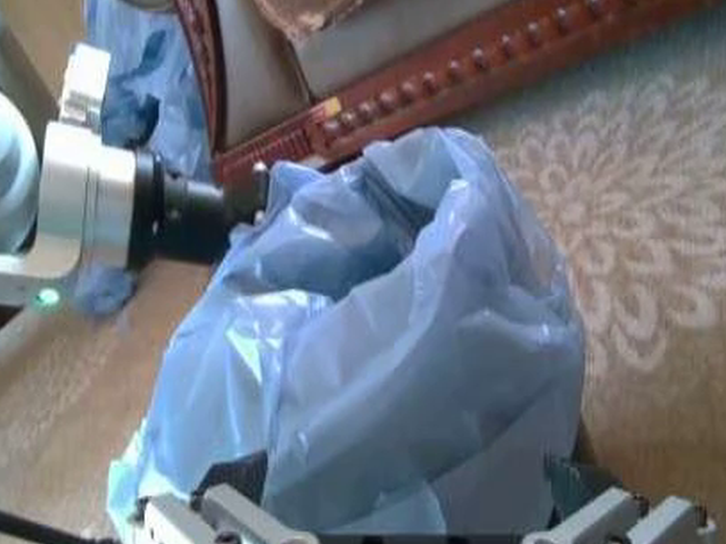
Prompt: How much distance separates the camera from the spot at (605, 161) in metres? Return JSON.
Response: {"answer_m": 0.729}

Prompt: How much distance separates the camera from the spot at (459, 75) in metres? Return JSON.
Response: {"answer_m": 0.829}

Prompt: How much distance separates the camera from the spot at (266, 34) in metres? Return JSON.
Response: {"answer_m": 0.925}

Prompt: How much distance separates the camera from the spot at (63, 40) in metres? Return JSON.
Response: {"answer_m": 2.171}

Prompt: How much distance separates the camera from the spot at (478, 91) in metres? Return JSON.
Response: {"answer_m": 0.837}

